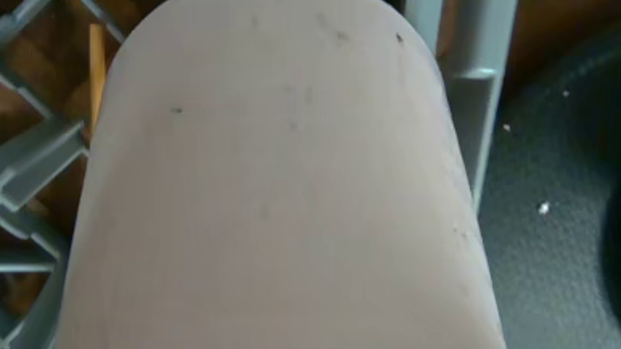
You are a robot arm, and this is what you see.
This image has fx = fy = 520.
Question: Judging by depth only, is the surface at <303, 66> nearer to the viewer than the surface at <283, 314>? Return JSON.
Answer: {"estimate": false}

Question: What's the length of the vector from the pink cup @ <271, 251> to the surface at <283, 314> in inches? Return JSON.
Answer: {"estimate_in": 0.3}

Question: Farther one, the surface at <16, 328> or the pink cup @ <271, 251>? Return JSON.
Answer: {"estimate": "surface at <16, 328>"}

